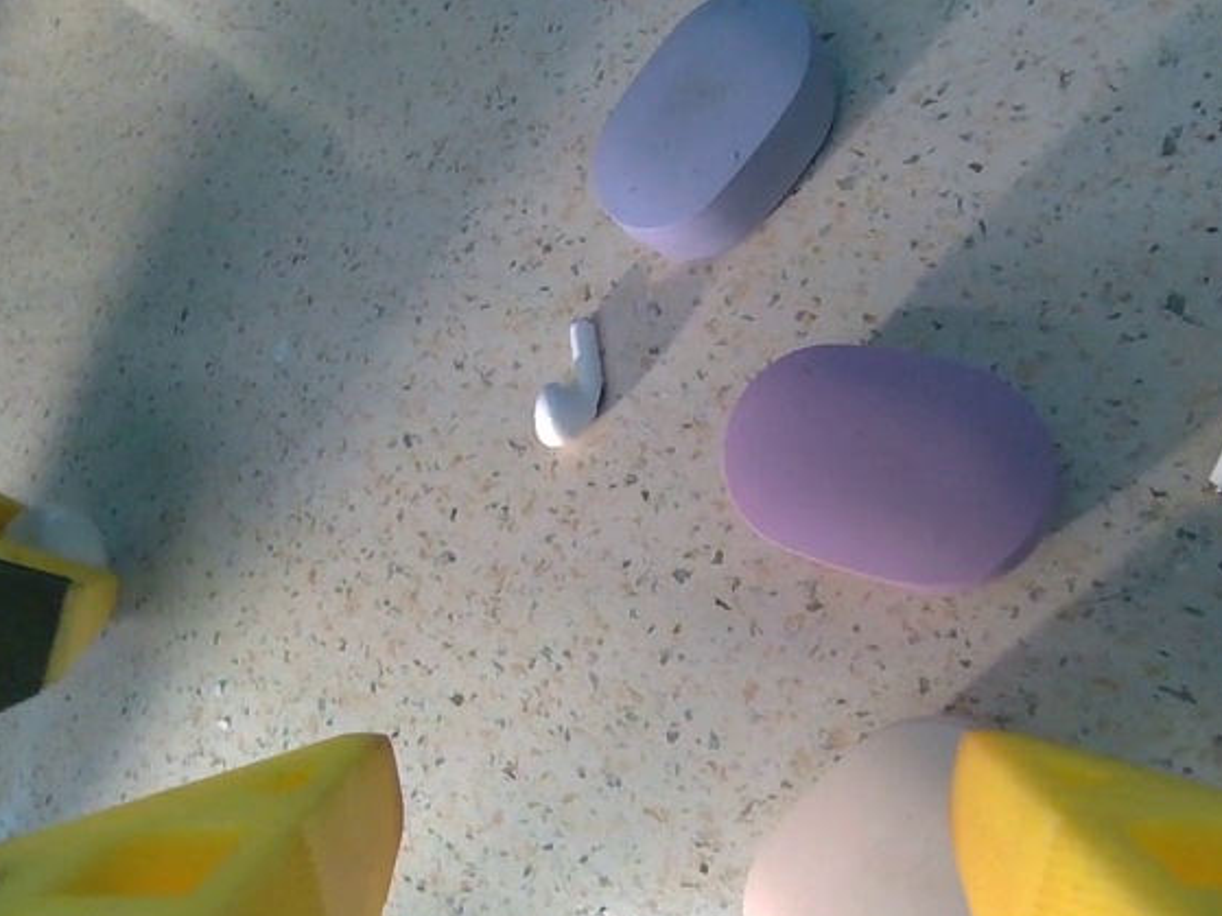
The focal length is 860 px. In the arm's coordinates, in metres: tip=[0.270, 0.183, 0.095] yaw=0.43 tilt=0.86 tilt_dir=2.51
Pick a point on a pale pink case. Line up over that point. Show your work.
Pale pink case: at (855, 879)
Where the gripper would land: (847, 747)
Error right in the picture ≈ 0.001 m
Error up in the picture ≈ -0.020 m
Picture right, in the arm's axes = (cos(yaw), sin(yaw)) = (cos(0.43), sin(0.43)) = (0.909, 0.417)
Picture up, in the arm's axes = (-sin(yaw), cos(yaw)) = (-0.417, 0.909)
Move = error right × picture right + error up × picture up = 0.001 × (0.909, 0.417) + (-0.020) × (-0.417, 0.909) = (0.009, -0.018) m
Goal = tip + move = (0.270, 0.183) + (0.009, -0.018) = (0.279, 0.165) m
Distance to move = √(0.009² + (-0.018)²) = 0.02012 m
Lined up before the move (within 0.02 m)? 0.02012 ≥ 0.02, so no
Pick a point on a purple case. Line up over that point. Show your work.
Purple case: at (893, 464)
Where the gripper would land: (847, 747)
Error right in the picture ≈ 0.013 m
Error up in the picture ≈ 0.047 m
Picture right, in the arm's axes = (cos(yaw), sin(yaw)) = (cos(0.43), sin(0.43)) = (0.909, 0.417)
Picture up, in the arm's axes = (-sin(yaw), cos(yaw)) = (-0.417, 0.909)
Move = error right × picture right + error up × picture up = 0.013 × (0.909, 0.417) + 0.047 × (-0.417, 0.909) = (-0.008, 0.048) m
Goal = tip + move = (0.270, 0.183) + (-0.008, 0.048) = (0.262, 0.231) m
Distance to move = √((-0.008)² + 0.048²) = 0.049 m
Lined up before the move (within 0.02 m)? 0.049 ≥ 0.02, so no
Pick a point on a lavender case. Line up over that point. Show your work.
Lavender case: at (713, 114)
Where the gripper would land: (847, 747)
Error right in the picture ≈ -0.019 m
Error up in the picture ≈ 0.127 m
Picture right, in the arm's axes = (cos(yaw), sin(yaw)) = (cos(0.43), sin(0.43)) = (0.909, 0.417)
Picture up, in the arm's axes = (-sin(yaw), cos(yaw)) = (-0.417, 0.909)
Move = error right × picture right + error up × picture up = -0.019 × (0.909, 0.417) + 0.127 × (-0.417, 0.909) = (-0.070, 0.108) m
Goal = tip + move = (0.270, 0.183) + (-0.070, 0.108) = (0.200, 0.291) m
Distance to move = √((-0.070)² + 0.108²) = 0.129 m
Lined up before the move (within 0.02 m)? 0.129 ≥ 0.02, so no
